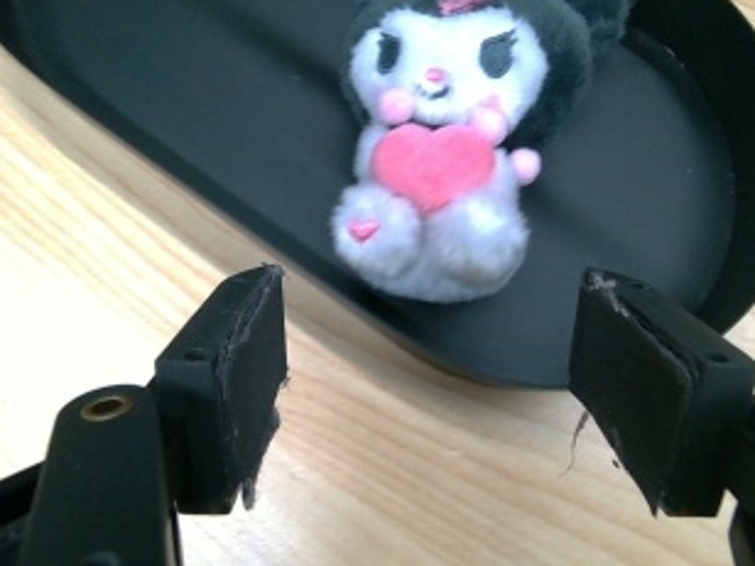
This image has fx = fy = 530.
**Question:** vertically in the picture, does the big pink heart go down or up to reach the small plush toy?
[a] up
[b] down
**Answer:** [a]

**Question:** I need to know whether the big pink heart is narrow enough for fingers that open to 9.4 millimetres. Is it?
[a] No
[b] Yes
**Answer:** [a]

